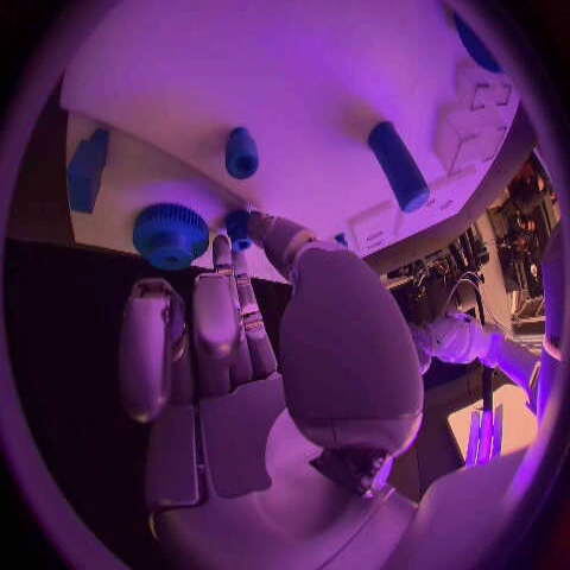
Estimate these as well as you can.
[INFO] the blue cylinder at pixel (398, 165) z distance from camera: 53 mm
[INFO] the surface at (329, 235) or the blue gear at pixel (169, 234) in front: The blue gear at pixel (169, 234)
[INFO] depth at the surface at (154, 157): 54 mm
